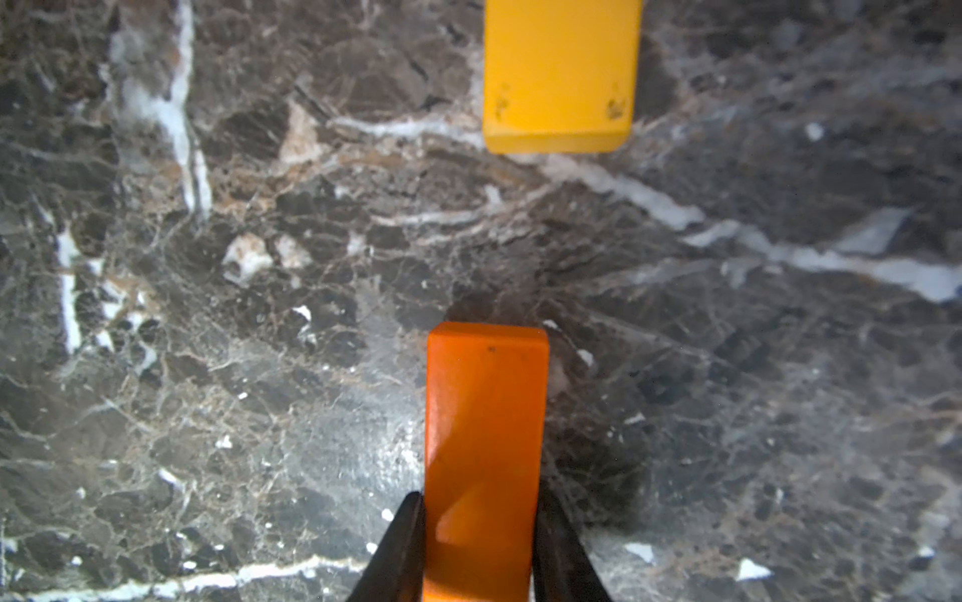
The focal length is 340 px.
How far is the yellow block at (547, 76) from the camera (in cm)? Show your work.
Actual span ≈ 2.9 cm
Edge pixels: (484, 76), (635, 76)
Span in pixels = 635 − 484 = 151 px
Depth = focal length × actual span / span in pixels = 340 × 2.9 / 151 = 6.5 cm
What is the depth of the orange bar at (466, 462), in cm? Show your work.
Actual span ≈ 2.8 cm
Edge pixels: (425, 461), (539, 464)
Span in pixels = √((539 − 425)² + (464 − 461)²) = 114 px
Depth = focal length × actual span / span in pixels = 340 × 2.8 / 114 = 8.4 cm
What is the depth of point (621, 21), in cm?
6.2
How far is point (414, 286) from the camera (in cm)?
9.3
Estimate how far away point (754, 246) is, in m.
0.08
